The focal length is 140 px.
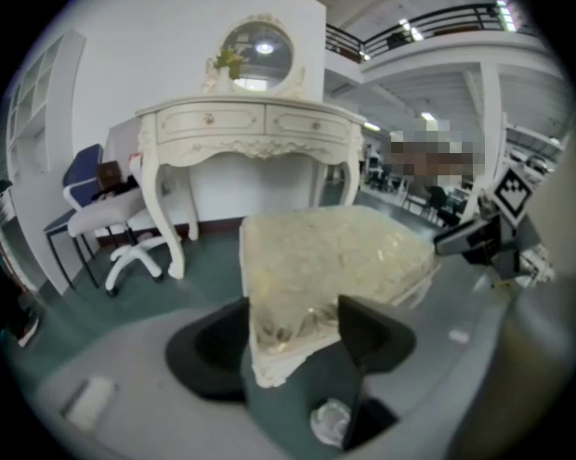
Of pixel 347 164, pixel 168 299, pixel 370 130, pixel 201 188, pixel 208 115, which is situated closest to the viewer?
pixel 208 115

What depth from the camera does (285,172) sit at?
96.3 centimetres

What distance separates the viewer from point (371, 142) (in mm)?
4622

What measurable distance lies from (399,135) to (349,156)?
21.163 ft

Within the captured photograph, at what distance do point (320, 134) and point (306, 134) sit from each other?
6.0 centimetres

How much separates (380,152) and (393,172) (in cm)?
114.7

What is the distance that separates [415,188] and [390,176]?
3.634m

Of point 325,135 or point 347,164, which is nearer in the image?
point 325,135

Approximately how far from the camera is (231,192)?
915 millimetres

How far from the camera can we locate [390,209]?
186.9 centimetres

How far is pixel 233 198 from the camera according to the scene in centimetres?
94.0

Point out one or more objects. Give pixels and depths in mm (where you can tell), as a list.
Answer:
- dressing table (246, 122): 424 mm
- oval mirror (259, 52)
- white office chair (116, 215)

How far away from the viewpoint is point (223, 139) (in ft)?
1.378

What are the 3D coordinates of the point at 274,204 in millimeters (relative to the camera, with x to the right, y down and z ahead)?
(-104, -196, 1060)

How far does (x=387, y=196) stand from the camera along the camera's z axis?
4.065 meters

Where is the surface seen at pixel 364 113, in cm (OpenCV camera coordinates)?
(252.5, -390.8, 349.9)

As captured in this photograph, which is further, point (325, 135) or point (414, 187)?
point (414, 187)

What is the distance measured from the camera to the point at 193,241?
870mm
